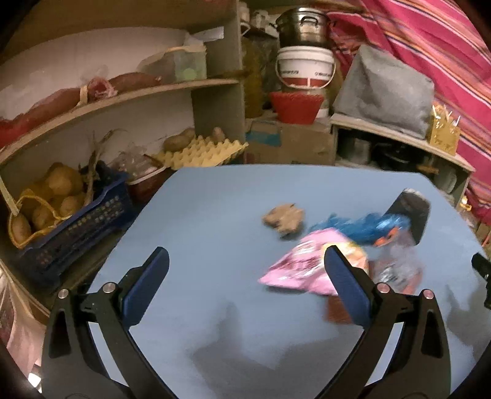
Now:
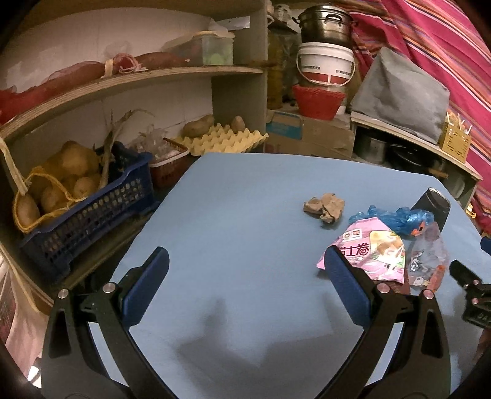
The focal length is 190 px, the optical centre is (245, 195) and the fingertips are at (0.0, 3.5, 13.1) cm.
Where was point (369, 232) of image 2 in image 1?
[322, 245]
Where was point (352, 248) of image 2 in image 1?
[301, 262]
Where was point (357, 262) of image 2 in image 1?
[306, 277]
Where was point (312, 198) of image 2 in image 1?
[272, 209]
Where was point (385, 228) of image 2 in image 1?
[342, 239]
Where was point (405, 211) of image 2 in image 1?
[375, 216]
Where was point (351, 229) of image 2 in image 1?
[304, 242]
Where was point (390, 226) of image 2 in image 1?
[353, 236]
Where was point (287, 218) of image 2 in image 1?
[246, 231]
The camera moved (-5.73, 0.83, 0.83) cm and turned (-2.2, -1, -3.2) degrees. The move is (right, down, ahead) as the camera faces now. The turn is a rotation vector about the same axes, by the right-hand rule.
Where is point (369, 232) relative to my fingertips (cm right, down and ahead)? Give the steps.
Match in image 1: (322, 245)
Lens distortion: too large to triangulate
Depth ≈ 17.6 cm
Right of the camera ≈ 13.8 cm
Down from the camera ≈ 4.1 cm
From the fingertips = (right, down, depth) - fingertips = (13.8, 4.1, 17.6) - (0.0, 3.5, 13.1) = (13.8, 0.6, 4.5) cm
Between the fingers? no
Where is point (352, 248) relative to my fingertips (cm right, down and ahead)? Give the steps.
Match in image 1: (301, 262)
Lens distortion: too large to triangulate
Depth ≈ 17.6 cm
Right of the camera ≈ 11.5 cm
Down from the camera ≈ 5.7 cm
From the fingertips = (right, down, depth) - fingertips = (11.5, 5.7, 17.6) - (0.0, 3.5, 13.1) = (11.5, 2.2, 4.5) cm
Between the fingers? no
